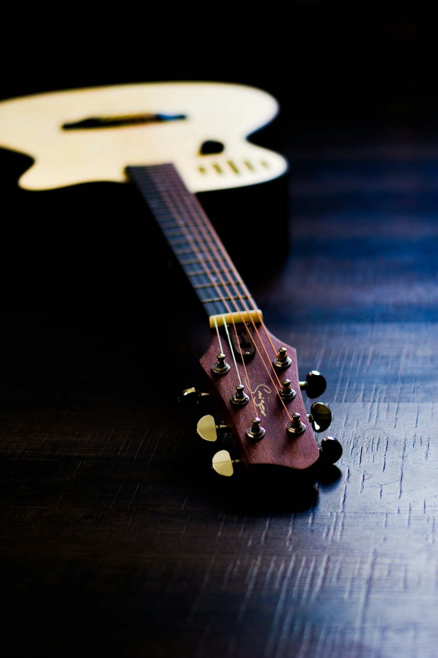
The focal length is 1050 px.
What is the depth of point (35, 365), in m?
0.933
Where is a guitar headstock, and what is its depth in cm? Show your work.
Location: (263, 398)
Opposite edges: (219, 327), (306, 468)
Span in the image = √((306 − 219)² + (468 − 327)²) = 166 px
Physical span ≈ 12.2 cm
Distance = focal length × physical span ÷ span in the image = 1050 × 12.2 ÷ 166 = 77.2 cm
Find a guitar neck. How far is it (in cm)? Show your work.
Location: (194, 243)
Opposite edges: (147, 167), (241, 320)
Span in the image = √((241 − 147)² + (320 − 167)²) = 180 px
Physical span ≈ 16.6 cm
Distance = focal length × physical span ÷ span in the image = 1050 × 16.6 ÷ 180 = 96.8 cm
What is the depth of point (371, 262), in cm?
108.0
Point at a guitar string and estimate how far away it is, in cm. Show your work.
Location: (223, 252)
Opposite edges: (172, 167), (290, 418)
Span in the image = √((290 − 172)² + (418 − 167)²) = 277 px
Physical span ≈ 26.9 cm
Distance = focal length × physical span ÷ span in the image = 1050 × 26.9 ÷ 277 = 102.0 cm
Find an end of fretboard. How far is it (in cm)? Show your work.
Location: (235, 318)
Opposite edges: (210, 321), (262, 314)
Span in the image = √((262 − 210)² + (321 − 314)²) = 52 px
Physical span ≈ 4.3 cm
Distance = focal length × physical span ÷ span in the image = 1050 × 4.3 ÷ 52 = 86.8 cm
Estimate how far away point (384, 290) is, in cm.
102.1
